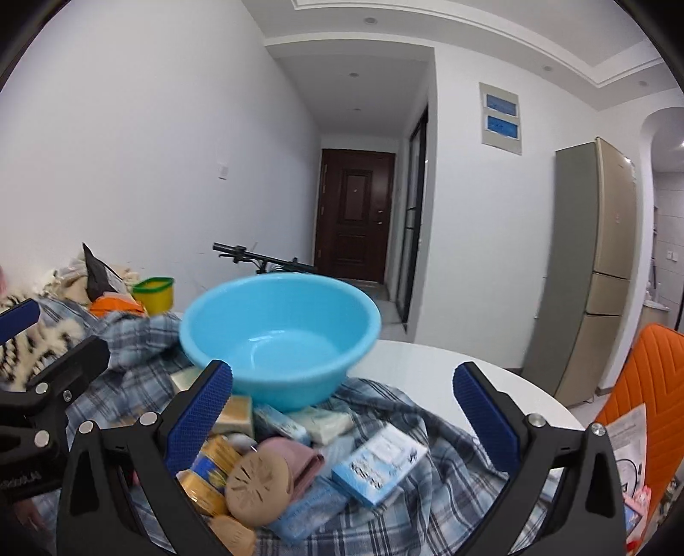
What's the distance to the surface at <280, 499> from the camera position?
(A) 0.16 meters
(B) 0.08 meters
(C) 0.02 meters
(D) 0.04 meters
(A) 0.16 meters
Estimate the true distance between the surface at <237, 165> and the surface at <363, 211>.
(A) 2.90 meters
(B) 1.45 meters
(A) 2.90 meters
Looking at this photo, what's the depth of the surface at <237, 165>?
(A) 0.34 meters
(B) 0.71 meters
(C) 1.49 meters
(C) 1.49 meters
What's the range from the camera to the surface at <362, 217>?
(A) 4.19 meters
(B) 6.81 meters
(A) 4.19 meters
